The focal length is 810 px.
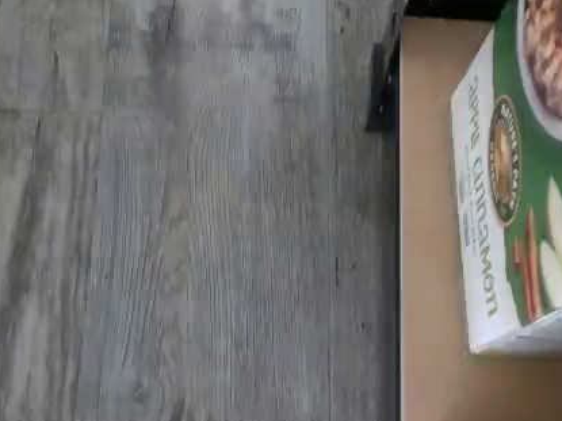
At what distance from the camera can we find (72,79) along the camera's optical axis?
49.7 cm

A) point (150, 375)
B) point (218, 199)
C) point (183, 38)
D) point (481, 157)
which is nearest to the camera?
point (481, 157)

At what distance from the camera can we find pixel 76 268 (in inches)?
18.09

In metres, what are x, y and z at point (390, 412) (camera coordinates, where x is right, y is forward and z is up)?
(0.058, 0.431, -0.108)

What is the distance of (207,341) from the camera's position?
17.57 inches

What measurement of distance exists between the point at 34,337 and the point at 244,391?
115 millimetres

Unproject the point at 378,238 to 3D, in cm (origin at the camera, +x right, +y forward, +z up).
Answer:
(5.6, 46.5, -1.6)

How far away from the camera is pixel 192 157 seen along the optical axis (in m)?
0.481

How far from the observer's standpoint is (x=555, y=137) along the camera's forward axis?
0.831ft

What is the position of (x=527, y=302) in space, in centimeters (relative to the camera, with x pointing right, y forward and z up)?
(8.7, 28.2, -3.3)

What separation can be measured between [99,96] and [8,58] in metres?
0.059

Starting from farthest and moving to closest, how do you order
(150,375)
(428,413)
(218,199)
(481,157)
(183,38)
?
(183,38) → (218,199) → (150,375) → (428,413) → (481,157)

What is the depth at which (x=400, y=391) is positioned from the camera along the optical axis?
36.8cm

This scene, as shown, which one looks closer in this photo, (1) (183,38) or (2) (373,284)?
(2) (373,284)

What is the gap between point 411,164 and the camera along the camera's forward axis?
395 millimetres

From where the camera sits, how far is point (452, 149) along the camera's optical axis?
39.3 centimetres

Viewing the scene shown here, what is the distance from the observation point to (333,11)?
512 millimetres

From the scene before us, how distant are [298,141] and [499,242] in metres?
0.196

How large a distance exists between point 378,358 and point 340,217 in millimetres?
84

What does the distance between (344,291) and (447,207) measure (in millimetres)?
94

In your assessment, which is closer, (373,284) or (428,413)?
(428,413)

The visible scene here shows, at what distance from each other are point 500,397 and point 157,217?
8.50 inches

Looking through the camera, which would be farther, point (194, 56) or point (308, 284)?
point (194, 56)
